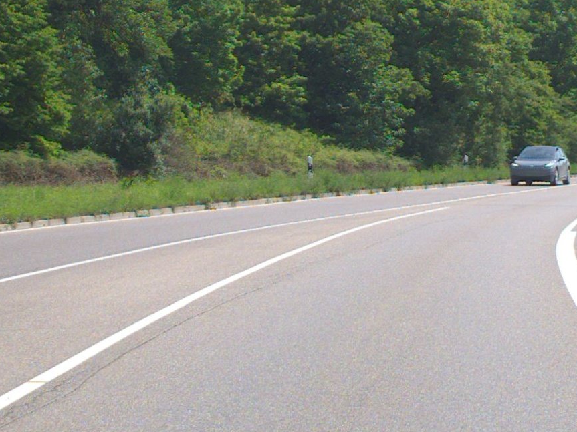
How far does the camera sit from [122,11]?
70.2 meters

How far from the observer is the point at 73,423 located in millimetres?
12622

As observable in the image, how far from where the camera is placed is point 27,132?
66751 millimetres

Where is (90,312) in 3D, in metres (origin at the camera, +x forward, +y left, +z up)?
(20.82, 1.78, -0.87)

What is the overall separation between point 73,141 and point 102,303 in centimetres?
4538

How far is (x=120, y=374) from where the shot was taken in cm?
1533

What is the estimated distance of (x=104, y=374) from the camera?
1534cm

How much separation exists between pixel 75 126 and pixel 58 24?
3.75 m

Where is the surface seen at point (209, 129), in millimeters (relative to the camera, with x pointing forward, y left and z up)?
(74679, 2574, 2822)

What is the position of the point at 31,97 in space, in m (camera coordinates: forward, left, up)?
(63.39, 7.09, 3.27)

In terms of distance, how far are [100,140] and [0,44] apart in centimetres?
1085

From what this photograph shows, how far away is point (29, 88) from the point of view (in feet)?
202

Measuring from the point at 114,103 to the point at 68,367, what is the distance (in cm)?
5522

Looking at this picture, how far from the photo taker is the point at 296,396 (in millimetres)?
13980

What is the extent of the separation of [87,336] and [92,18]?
5081 cm

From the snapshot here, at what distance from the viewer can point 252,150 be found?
78.0 m

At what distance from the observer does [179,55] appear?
73.0 meters
